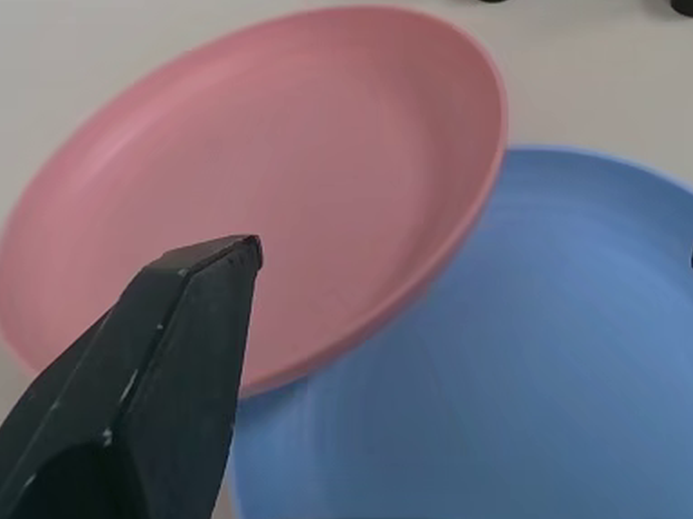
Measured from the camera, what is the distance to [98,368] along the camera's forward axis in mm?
70

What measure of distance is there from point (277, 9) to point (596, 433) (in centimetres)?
23.5

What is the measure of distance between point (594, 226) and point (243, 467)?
138 millimetres

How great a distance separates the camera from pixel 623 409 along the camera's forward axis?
0.710 ft

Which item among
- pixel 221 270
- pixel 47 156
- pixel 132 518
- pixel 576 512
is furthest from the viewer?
pixel 47 156

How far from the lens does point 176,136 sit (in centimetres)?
29.5

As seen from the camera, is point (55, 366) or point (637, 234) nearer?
point (55, 366)

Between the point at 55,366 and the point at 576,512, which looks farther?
the point at 576,512

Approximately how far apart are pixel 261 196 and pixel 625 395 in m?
0.14

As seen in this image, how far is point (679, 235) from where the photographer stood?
0.767 ft

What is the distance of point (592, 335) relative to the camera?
0.23 metres

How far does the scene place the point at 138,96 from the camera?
302mm

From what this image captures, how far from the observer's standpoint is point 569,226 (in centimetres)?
24.4

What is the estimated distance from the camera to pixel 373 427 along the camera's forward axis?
0.22 metres

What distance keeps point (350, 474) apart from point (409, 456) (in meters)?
0.02

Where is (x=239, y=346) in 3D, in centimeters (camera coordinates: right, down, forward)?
(-1.4, 1.1, 9.7)

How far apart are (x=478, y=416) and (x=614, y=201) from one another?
89 mm

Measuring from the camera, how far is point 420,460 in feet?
0.71

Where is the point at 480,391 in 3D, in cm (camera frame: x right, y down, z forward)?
(4.1, 4.1, 22.3)

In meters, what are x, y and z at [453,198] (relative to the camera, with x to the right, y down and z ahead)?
(0.037, -0.021, 0.244)

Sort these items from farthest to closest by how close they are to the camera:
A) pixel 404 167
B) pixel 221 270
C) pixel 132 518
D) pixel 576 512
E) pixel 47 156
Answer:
1. pixel 47 156
2. pixel 404 167
3. pixel 576 512
4. pixel 221 270
5. pixel 132 518

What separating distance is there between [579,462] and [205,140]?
0.18m

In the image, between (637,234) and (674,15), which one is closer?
(637,234)
